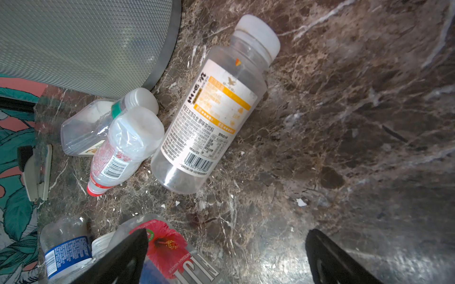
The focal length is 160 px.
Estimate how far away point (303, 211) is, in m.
0.136
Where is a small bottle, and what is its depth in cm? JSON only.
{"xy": [228, 89], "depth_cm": 11.8}
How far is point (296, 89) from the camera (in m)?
0.144
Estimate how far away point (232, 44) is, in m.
0.125
